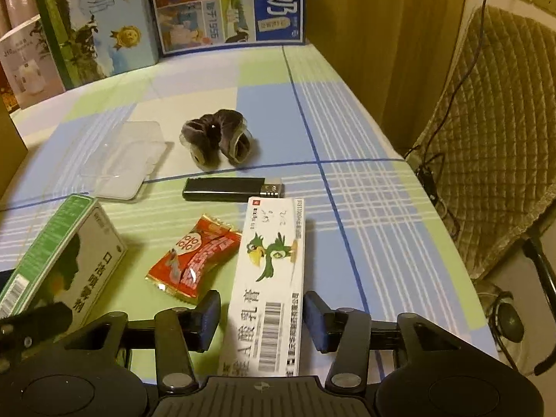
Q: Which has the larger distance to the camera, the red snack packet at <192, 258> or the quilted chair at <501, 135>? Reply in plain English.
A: Between the red snack packet at <192, 258> and the quilted chair at <501, 135>, the greater distance from the camera belongs to the quilted chair.
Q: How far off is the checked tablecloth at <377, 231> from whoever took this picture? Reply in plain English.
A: Relative to the camera, the checked tablecloth at <377, 231> sits at a depth of 0.210 m.
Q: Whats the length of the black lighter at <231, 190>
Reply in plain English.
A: The physical length of the black lighter at <231, 190> comes to roughly 0.084 m.
